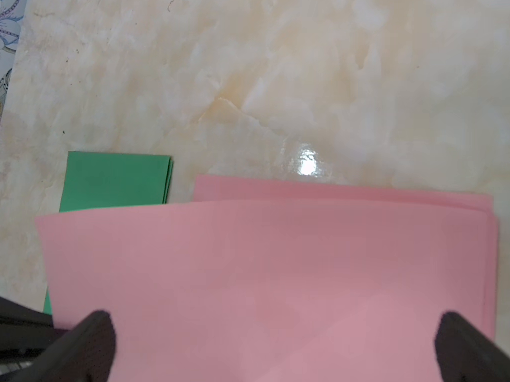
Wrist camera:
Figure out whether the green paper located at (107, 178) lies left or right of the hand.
The answer is left.
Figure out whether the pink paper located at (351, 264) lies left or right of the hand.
The answer is right.
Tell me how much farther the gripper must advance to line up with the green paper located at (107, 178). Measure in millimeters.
About 219 millimeters, forward only.
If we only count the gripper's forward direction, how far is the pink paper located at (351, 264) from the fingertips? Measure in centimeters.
Roughly 6.2 centimeters ahead of the tips.
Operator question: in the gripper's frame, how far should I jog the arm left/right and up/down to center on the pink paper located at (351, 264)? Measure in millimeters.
It's 36 millimeters right and 35 millimeters down.
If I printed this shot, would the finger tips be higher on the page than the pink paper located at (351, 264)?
No.
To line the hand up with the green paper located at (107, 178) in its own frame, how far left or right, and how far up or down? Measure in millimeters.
You'd move 168 millimeters left and 88 millimeters down.
